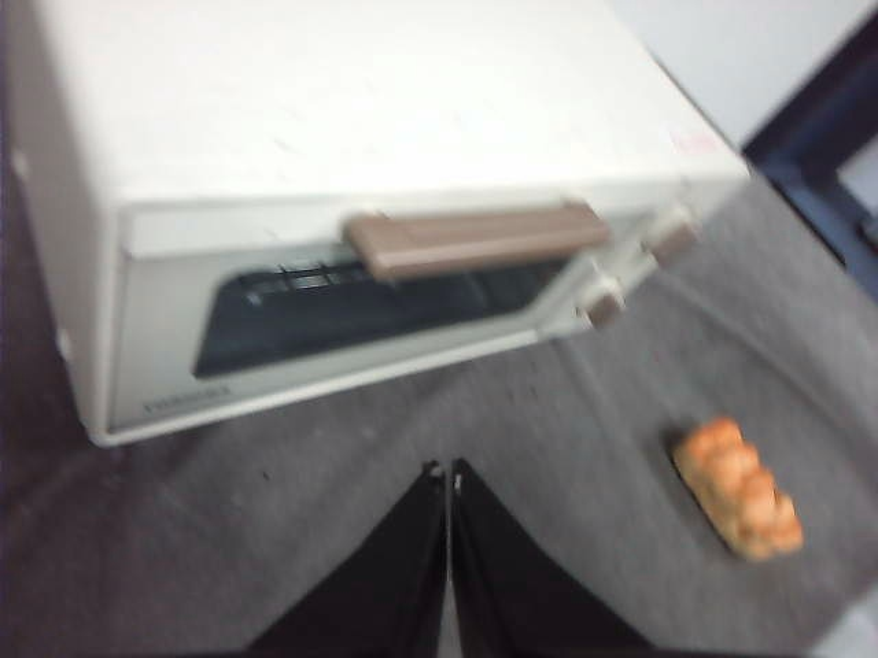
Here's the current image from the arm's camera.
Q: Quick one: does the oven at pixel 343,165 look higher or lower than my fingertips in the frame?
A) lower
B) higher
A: B
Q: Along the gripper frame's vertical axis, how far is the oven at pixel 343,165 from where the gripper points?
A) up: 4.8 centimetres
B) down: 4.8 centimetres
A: A
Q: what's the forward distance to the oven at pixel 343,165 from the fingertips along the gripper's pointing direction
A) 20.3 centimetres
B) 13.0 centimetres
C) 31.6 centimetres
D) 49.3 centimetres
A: B
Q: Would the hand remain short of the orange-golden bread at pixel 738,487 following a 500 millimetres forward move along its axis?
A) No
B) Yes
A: A
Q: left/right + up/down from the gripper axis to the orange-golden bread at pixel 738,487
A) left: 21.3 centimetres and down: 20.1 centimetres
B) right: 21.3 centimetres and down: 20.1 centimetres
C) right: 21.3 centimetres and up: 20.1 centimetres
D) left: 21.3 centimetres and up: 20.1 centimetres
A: B
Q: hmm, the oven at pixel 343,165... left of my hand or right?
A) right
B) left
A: B
